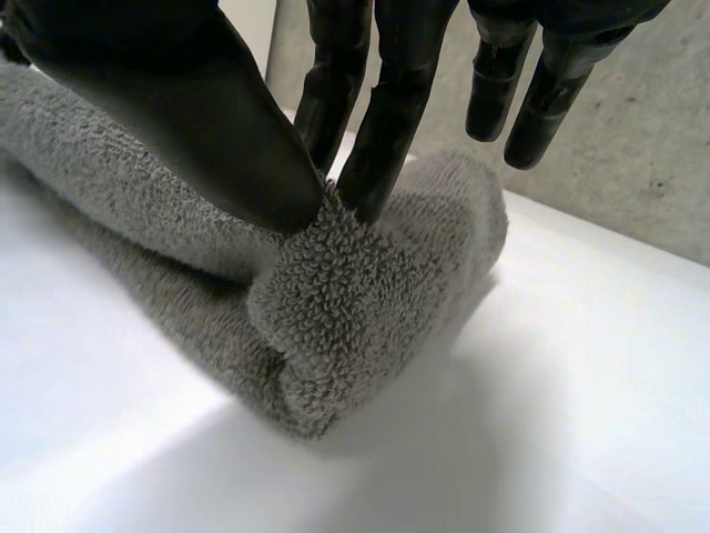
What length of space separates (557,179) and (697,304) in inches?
10.88

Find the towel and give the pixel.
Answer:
(345, 322)

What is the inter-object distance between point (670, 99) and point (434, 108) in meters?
0.33

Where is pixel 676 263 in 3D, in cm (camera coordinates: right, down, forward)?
(40.1, 0.1, 53.4)

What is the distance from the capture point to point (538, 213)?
1.987 feet

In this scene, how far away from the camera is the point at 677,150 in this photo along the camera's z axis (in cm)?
55.4

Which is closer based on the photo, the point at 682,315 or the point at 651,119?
the point at 682,315

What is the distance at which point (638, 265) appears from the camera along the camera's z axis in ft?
1.63

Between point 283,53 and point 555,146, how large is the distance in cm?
60.6

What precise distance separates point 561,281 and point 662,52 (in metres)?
0.37

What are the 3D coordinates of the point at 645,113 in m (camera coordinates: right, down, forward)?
(0.385, -0.195, 0.567)

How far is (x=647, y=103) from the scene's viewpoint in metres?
0.56

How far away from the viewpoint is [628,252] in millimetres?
531

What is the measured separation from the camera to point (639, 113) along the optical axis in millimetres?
571

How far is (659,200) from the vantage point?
57.5 centimetres

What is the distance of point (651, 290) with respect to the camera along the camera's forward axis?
1.433ft
